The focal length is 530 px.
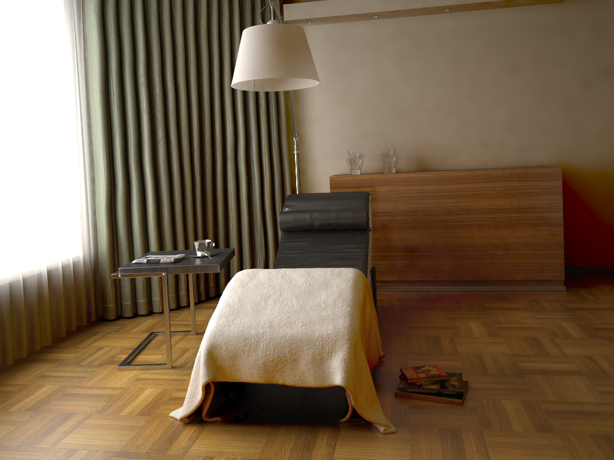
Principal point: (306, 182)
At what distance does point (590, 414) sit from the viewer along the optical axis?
6.65 feet

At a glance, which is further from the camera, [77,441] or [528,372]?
[528,372]

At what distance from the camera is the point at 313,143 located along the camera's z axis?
4.52m

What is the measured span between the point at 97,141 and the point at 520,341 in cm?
286

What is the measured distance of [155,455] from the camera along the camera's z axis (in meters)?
1.87

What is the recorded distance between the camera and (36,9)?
308 cm

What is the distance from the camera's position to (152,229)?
3.66 meters

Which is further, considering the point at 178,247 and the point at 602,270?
the point at 602,270

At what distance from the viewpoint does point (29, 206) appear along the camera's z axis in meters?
2.90

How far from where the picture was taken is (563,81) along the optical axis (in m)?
4.16

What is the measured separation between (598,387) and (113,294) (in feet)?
9.38

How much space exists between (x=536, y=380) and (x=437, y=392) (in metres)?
0.50

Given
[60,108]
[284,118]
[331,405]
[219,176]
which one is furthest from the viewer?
[284,118]

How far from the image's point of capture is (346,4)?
13.8 ft

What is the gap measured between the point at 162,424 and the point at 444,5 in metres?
3.45

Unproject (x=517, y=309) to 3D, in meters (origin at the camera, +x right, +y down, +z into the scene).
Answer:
(1.35, 0.82, 3.41)

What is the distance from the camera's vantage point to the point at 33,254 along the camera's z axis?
9.57 ft

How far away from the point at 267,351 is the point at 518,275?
2.50 metres

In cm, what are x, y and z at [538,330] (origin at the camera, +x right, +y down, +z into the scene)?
(131, 84, 300)

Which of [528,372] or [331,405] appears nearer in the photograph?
[331,405]

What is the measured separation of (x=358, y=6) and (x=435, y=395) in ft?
9.89

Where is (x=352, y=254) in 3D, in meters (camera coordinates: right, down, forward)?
(0.27, 0.43, 3.18)

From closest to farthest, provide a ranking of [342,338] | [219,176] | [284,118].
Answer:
[342,338] < [219,176] < [284,118]
